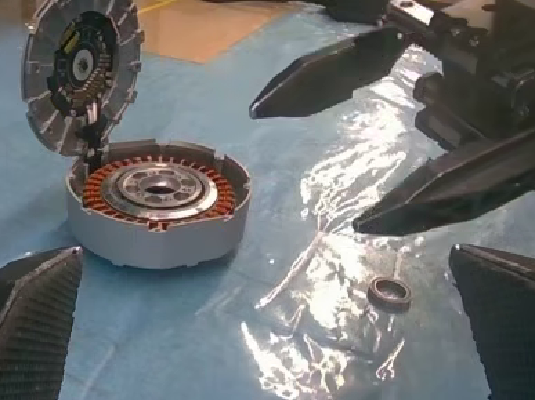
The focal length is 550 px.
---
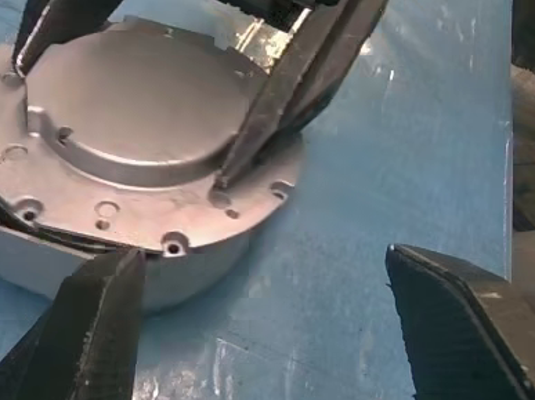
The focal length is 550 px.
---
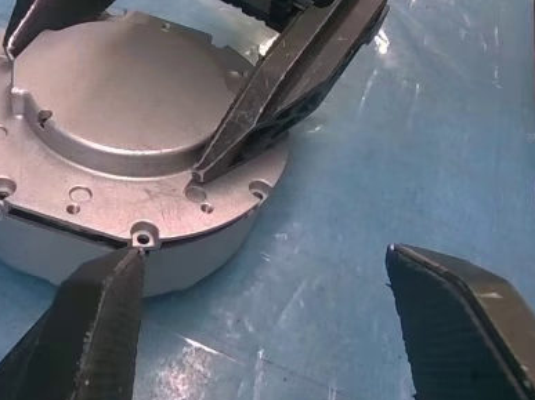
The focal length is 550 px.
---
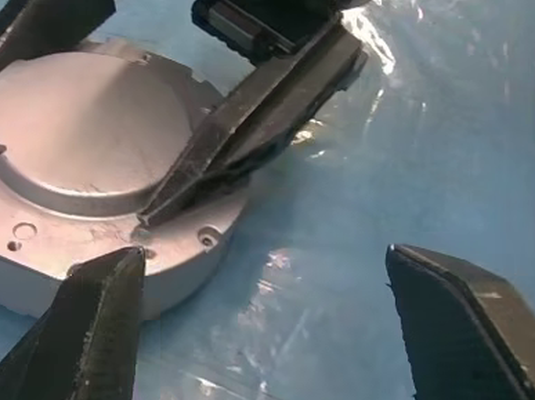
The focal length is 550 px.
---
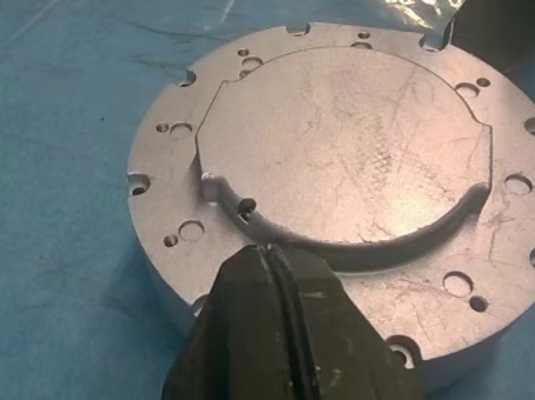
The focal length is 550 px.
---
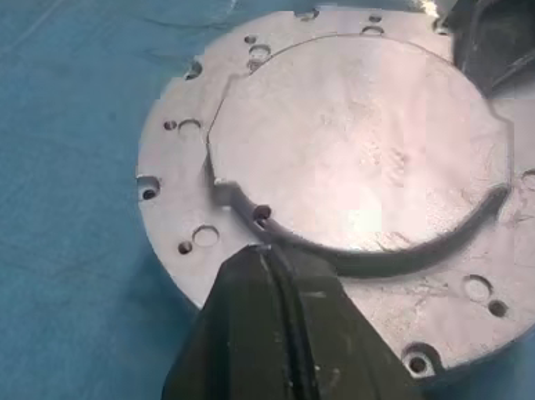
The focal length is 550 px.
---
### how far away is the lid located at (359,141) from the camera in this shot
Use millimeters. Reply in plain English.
The depth is 116mm.

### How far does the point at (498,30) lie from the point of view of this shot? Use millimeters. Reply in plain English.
Close to 135mm.

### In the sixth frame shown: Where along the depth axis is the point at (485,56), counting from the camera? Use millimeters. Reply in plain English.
Estimated at 131mm.

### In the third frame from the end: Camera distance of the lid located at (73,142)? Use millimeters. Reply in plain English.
That's 134mm.

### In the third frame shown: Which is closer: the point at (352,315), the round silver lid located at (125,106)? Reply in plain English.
The round silver lid located at (125,106), by the look of it.

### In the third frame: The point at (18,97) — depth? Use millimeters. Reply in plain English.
I'd say 132mm.

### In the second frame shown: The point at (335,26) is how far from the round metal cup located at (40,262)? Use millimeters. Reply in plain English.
About 97mm.

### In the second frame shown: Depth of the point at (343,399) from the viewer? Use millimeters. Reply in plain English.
Somewhere near 157mm.

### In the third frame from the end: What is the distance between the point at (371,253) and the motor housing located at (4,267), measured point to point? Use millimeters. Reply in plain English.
That's roughly 124mm.

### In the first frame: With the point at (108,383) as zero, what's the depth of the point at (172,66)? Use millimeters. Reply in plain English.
The gap is 352mm.

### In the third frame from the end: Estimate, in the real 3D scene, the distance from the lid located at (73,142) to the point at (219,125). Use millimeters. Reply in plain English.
Just about 38mm.

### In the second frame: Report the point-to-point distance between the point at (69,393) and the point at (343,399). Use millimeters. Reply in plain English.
Straight line: 111mm.

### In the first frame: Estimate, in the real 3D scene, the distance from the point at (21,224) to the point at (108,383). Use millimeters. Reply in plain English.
The distance is about 120mm.

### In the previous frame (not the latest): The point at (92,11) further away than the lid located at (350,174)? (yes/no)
yes

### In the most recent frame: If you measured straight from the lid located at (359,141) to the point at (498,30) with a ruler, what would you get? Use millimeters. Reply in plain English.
Approximately 49mm.

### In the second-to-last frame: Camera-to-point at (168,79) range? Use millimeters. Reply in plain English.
The point at (168,79) sits about 196mm away.

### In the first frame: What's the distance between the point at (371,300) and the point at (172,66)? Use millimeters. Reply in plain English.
My estimate is 365mm.

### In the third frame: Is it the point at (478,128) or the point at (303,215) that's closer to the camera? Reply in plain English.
Pretty sure it's the point at (303,215).

